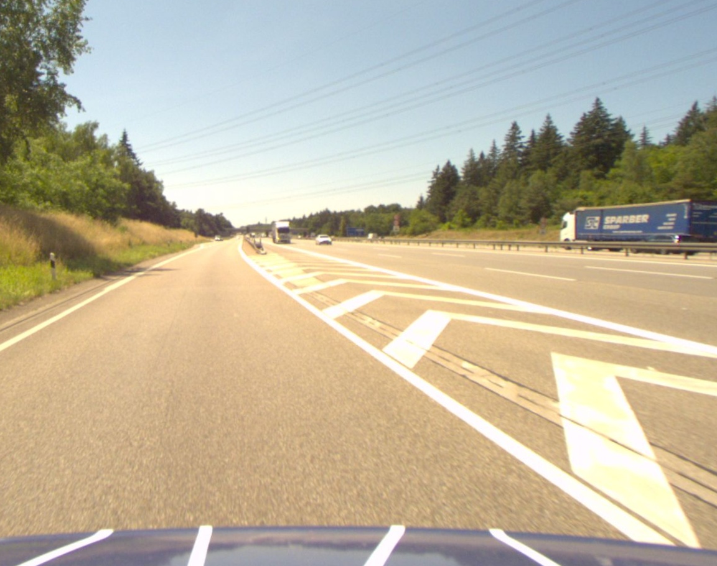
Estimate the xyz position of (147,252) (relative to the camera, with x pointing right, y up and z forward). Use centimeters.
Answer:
(-1592, 219, 3988)

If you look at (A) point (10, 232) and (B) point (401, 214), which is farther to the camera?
(B) point (401, 214)

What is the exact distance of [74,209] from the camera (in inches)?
1614

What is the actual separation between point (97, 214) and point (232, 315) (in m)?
37.3

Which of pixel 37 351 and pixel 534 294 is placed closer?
pixel 37 351

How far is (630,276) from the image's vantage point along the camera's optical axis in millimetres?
24432

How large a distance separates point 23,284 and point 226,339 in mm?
8431

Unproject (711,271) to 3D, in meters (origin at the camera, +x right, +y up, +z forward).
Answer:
(10.33, 0.48, 21.24)

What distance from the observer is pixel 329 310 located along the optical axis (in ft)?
44.8

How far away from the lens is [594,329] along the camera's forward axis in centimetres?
1121

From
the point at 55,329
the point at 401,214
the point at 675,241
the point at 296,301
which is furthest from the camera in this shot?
the point at 401,214

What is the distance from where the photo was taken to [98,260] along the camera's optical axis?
25.9 metres

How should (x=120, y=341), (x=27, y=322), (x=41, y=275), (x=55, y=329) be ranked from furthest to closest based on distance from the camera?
(x=41, y=275)
(x=27, y=322)
(x=55, y=329)
(x=120, y=341)

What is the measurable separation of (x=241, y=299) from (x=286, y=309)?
2.64m

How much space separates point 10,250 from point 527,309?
15.0 meters

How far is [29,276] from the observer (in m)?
15.6

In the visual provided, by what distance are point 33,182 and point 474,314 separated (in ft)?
109

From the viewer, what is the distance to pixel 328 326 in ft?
36.6

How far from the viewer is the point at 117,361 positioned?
23.3ft

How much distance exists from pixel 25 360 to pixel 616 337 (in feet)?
30.0

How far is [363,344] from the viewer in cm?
942

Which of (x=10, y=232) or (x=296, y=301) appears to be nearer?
(x=296, y=301)

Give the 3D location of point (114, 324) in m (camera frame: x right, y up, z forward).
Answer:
(-4.68, -0.84, 10.06)
